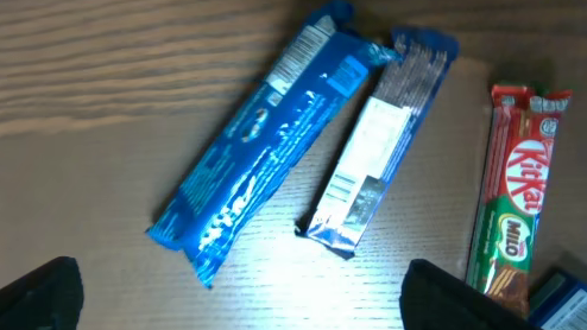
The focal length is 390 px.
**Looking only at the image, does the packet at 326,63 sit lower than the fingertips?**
No.

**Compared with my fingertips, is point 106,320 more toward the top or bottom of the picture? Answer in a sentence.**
Point 106,320 is closer to the bottom edge than the fingertips.

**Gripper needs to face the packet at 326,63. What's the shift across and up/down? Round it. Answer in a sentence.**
Before approaching the packet at 326,63, the arm must first move 4 centimetres to the right and 2 centimetres up.

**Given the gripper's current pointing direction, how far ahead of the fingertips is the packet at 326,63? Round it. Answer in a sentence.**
Measured along the approach axis, the fingertips are short of the packet at 326,63 by 12 centimetres.

